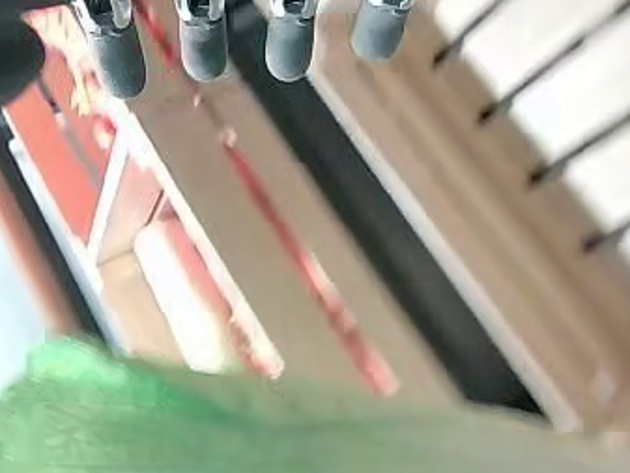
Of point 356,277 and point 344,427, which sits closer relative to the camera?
point 344,427

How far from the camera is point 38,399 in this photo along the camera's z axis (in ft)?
0.335

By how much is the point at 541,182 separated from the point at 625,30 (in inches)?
6.03

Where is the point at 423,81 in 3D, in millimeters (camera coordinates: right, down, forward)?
(110, -160, 617)

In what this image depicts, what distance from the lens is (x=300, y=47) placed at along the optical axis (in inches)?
7.38

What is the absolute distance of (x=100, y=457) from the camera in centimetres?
10.0

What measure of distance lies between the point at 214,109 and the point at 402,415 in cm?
45.3

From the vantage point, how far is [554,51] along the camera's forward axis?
0.575 metres

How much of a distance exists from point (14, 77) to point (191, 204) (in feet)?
1.406

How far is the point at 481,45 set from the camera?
0.621m

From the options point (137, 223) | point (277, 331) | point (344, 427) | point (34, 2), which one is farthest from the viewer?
point (137, 223)

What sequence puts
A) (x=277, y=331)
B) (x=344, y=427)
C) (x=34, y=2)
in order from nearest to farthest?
(x=34, y=2) → (x=344, y=427) → (x=277, y=331)

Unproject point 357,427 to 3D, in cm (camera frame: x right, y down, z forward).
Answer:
(0.9, 4.0, 12.7)

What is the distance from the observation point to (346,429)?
125 millimetres

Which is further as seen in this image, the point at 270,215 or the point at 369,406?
the point at 270,215

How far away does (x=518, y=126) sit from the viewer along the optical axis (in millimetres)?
618

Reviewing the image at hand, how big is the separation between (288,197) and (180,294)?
0.329 m

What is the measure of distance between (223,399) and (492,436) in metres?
0.065

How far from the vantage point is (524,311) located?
1.710ft

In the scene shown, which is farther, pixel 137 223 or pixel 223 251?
pixel 137 223

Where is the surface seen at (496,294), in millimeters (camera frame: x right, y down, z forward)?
(149, 48, 510)

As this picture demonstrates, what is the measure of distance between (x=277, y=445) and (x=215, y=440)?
1.2 centimetres

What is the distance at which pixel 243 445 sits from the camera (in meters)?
0.110
